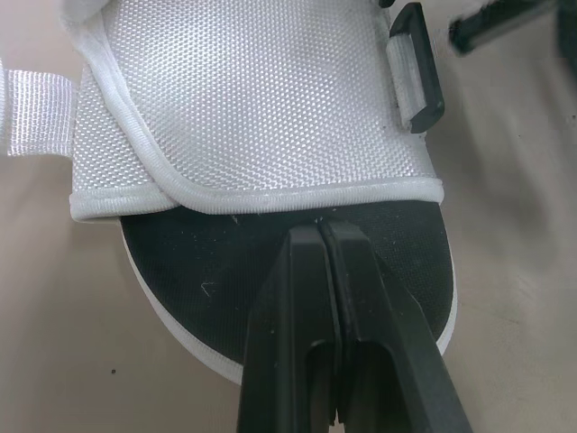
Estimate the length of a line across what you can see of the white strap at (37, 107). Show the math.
True size ≈ 2.7 cm
Edges: (36, 154), (38, 73)
Size in the image = √((38 − 36)² + (154 − 73)²) = 81 px
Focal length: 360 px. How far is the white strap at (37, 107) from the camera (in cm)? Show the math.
Depth = focal length × true size / size in the image = 360 × 2.7 / 81 = 12.0 cm
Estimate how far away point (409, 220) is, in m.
0.11
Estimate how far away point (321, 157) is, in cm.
10.3
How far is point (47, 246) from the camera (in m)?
0.12
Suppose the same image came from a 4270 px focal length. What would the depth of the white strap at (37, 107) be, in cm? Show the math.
Depth = focal length × true size / size in the image = 4270 × 2.7 / 81 = 142.3 cm
